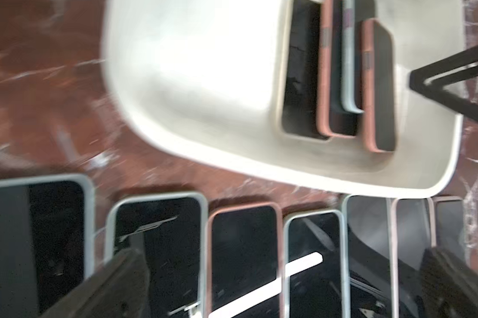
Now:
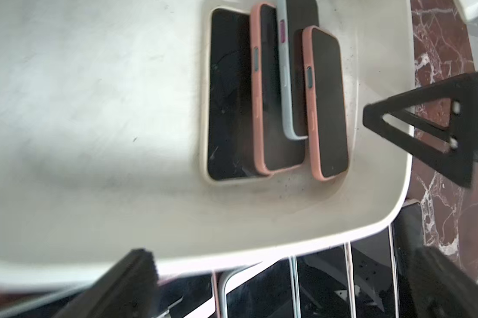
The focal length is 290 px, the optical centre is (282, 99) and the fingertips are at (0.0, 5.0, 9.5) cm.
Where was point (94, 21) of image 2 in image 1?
out of view
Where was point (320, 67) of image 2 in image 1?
[378, 52]
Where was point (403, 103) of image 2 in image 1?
[444, 68]
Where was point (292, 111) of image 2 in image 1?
[351, 85]
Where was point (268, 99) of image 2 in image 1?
[332, 73]
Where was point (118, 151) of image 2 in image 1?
[215, 95]
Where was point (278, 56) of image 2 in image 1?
[342, 39]
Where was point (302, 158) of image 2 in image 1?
[357, 131]
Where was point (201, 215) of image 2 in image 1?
[270, 158]
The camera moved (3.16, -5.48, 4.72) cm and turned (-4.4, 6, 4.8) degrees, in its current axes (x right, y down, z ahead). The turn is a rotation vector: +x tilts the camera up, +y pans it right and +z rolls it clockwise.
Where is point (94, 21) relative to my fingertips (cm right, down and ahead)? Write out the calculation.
In image 1: out of view, so can't triangulate
Depth ~ 21.7 cm
Right of the camera ~ -14.1 cm
Down from the camera ~ -5.5 cm
From the fingertips = (right, down, depth) - fingertips = (-14.1, -5.5, 21.7) - (0.0, 5.0, 9.5) = (-14.1, -10.5, 12.2) cm
Would the fingertips close on that exact spot? no
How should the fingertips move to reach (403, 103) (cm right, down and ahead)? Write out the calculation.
In image 1: (444, 68)
Lens distortion: small
Without the rotation = (444, 68) rotated by (4.4, -6, -4.8) degrees = (404, 36)
Shift in y = 36 - 103 = -67 px
Pixels from centre = 36 - 99 = -63 px
Depth = (focal length * move down - pixels from centre * move ahead) / shift = (290 * (-5.48) - (-63) * 4.72) / (-67) = (-1589.2 - (-297.36)) / (-67) = -1291.84 / (-67) = 19.3 cm
Right of the camera = (x - centre x) * depth / focal length = (403 - 282) * 19.3 / 290 = 8.1 cm
Down from the camera = (y - centre y) * depth / focal length = (103 - 99) * 19.3 / 290 = 0.3 cm
From the fingertips = (right, down, depth) - fingertips = (8.1, 0.3, 19.3) - (0.0, 5.0, 9.5) = (8.1, -4.7, 9.8) cm
Would the fingertips close on that exact spot? no
